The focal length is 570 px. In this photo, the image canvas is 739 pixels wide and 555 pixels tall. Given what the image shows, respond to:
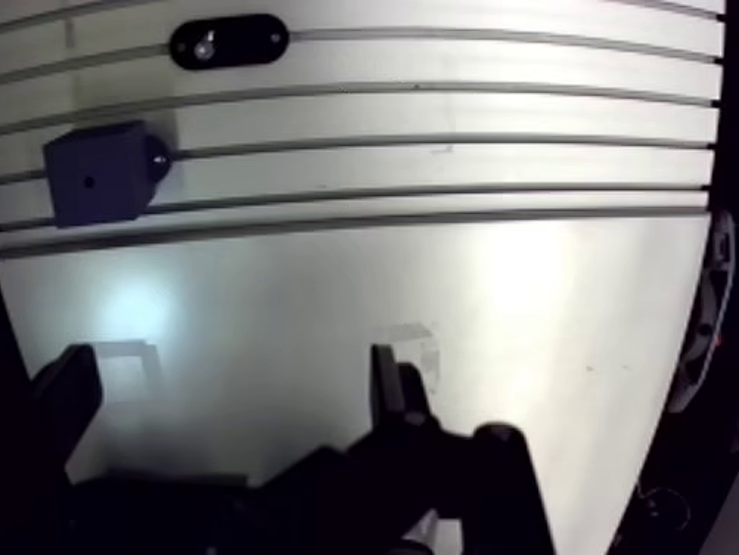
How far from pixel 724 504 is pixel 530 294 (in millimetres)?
2675

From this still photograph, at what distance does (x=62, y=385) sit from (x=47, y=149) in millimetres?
346

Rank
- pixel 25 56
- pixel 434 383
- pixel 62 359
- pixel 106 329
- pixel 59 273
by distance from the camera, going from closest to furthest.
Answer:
pixel 62 359
pixel 25 56
pixel 59 273
pixel 106 329
pixel 434 383

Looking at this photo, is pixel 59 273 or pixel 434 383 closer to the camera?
pixel 59 273

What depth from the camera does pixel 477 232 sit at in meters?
0.550

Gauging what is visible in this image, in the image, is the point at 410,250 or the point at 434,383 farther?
the point at 434,383

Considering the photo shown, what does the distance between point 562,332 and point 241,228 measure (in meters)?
0.368

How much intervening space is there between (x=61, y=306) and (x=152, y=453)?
0.213 m

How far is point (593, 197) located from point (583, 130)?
74mm

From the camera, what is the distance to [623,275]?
59.4 centimetres

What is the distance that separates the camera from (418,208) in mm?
544

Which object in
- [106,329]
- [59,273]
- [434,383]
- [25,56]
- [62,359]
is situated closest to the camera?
[62,359]

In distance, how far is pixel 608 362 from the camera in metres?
0.641

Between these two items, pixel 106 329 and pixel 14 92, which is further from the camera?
pixel 106 329

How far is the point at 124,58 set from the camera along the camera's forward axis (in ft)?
1.480

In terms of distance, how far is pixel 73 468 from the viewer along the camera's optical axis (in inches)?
24.13

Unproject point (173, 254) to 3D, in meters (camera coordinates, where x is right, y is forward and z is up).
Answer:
(-0.187, 0.519, 0.023)

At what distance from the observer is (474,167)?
1.749ft

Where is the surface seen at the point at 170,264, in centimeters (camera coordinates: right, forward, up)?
(-19.2, 52.3, 1.3)

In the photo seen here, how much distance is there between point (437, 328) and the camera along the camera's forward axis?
58.7cm

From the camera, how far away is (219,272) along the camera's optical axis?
0.533m

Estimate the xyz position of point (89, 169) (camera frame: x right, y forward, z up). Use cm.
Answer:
(-22.7, 41.6, 9.0)

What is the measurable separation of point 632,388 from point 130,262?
613 millimetres
